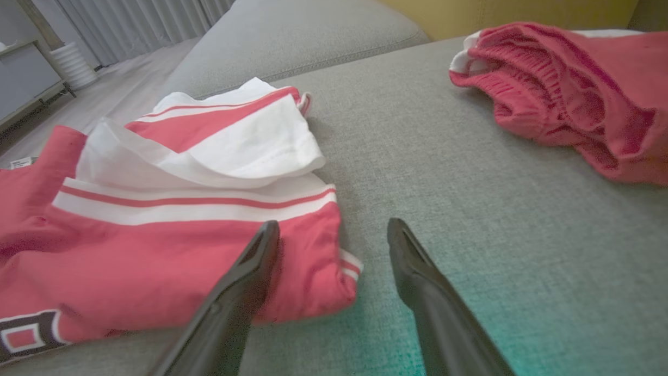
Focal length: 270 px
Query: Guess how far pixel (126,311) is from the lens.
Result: ~9.3 cm.
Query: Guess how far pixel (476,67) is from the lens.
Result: ~18.8 cm.
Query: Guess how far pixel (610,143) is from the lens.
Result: ~10.8 cm.
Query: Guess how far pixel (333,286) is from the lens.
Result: ~8.3 cm.
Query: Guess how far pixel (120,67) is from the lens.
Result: ~290.3 cm.
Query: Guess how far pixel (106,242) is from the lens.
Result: ~12.3 cm.
